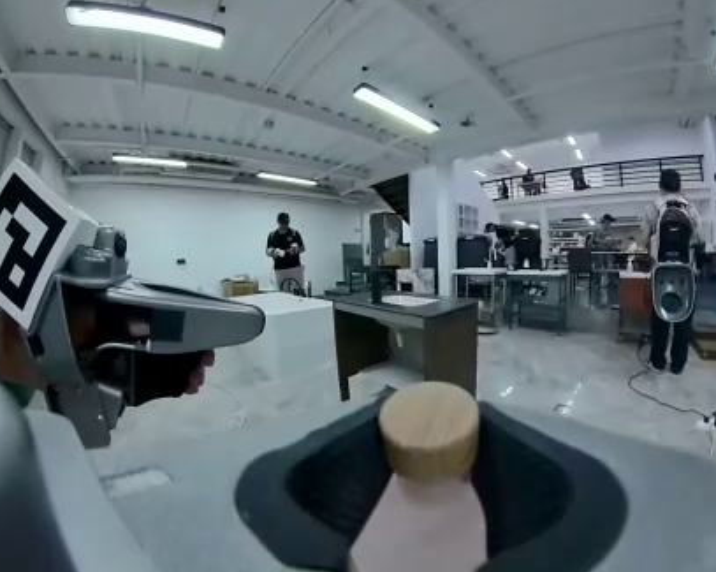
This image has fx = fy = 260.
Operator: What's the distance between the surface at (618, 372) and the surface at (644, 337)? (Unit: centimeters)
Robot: 95.1 centimeters
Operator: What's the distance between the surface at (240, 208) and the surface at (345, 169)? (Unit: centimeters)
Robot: 234.2 centimeters
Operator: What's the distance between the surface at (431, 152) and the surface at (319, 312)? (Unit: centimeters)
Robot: 335.5 centimeters
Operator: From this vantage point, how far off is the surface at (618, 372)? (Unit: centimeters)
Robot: 146.9 centimeters
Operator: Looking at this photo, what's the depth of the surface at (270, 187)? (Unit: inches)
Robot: 212.8 inches
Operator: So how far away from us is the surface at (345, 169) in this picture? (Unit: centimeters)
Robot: 505.4 centimeters
